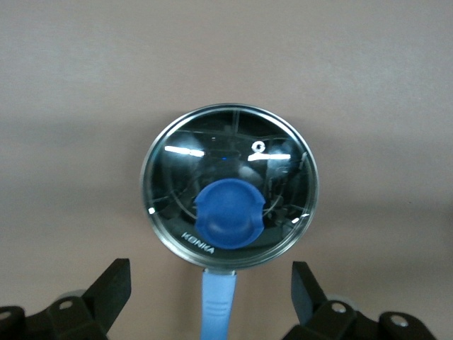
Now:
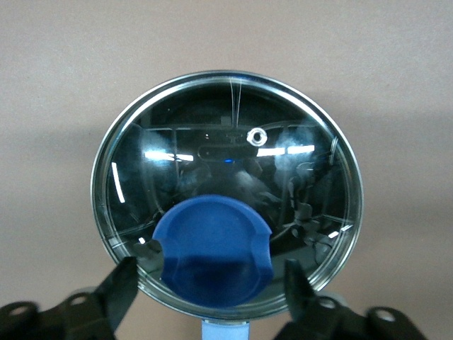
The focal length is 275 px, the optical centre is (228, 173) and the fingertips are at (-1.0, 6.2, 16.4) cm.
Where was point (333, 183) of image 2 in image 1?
[300, 182]
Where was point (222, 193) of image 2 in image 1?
[238, 177]
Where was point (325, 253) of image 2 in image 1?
[288, 232]
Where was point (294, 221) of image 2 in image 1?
[271, 207]
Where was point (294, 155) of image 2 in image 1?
[279, 160]
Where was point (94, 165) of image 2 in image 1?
[147, 154]
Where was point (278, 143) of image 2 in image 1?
[270, 151]
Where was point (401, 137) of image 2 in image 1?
[349, 154]
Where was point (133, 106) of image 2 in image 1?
[181, 119]
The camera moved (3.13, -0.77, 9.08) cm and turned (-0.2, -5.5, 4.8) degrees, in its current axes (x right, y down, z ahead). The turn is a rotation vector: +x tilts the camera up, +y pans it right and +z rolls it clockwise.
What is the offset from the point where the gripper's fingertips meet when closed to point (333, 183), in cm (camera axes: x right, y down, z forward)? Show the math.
Match in image 1: (300, 182)
Lens distortion: small
Without the rotation = (300, 182) rotated by (0.2, 5.5, -4.8) degrees = (329, 174)
Shift in y = 174 − 183 = -9 px, too small to triangulate
Depth by eye ≈ 17.1 cm
Right of the camera = (x − centre x) × depth ÷ focal length = (333 − 228) × 17.1 ÷ 275 = 6.5 cm
Down from the camera = (y − centre y) × depth ÷ focal length = (183 − 173) × 17.1 ÷ 275 = 0.6 cm
Offset = (right, down, depth) − fingertips = (6.5, 0.6, 17.1) − (-1.0, 6.2, 16.4) = (7.5, -5.6, 0.7) cm
Between the fingers? no
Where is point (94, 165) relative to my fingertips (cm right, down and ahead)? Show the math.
Match in image 1: (147, 154)
Lens distortion: small
Without the rotation = (147, 154) rotated by (0.2, 5.5, -4.8) degrees = (174, 159)
Shift in x = 174 − 94 = 80 px
Pixels from centre = 174 − 228 = -54 px
Depth = (focal length × move right − pixels from centre × move ahead) ÷ shift = (275 × 3.13 − (-54) × 9.08) ÷ 80 = (860.75 − (-490.32)) ÷ 80 = 1351.07 ÷ 80 = 16.9 cm
Right of the camera = (x − centre x) × depth ÷ focal length = (94 − 228) × 16.9 ÷ 275 = -8.2 cm
Down from the camera = (y − centre y) × depth ÷ focal length = (165 − 173) × 16.9 ÷ 275 = -0.5 cm
Offset = (right, down, depth) − fingertips = (-8.2, -0.5, 16.9) − (-1.0, 6.2, 16.4) = (-7.2, -6.7, 0.5) cm
Between the fingers? no
